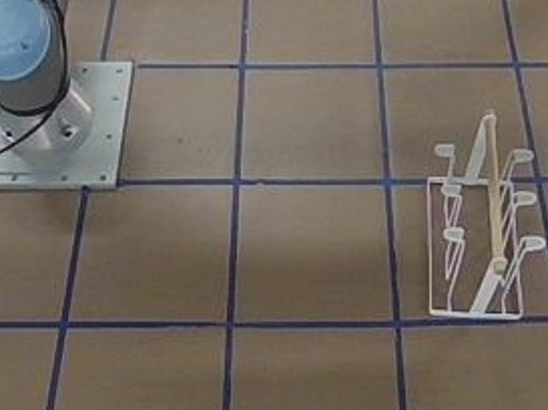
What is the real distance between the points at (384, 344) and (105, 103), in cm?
61.3
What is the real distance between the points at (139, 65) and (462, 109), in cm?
56.4
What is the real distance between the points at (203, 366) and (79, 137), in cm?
43.7
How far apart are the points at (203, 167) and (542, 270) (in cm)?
54.8
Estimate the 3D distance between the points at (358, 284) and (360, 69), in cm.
41.0
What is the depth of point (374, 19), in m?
1.345
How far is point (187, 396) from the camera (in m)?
1.009
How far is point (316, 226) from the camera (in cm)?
114.5
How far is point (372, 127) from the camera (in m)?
1.225
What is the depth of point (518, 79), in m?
1.276
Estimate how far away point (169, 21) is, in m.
1.349
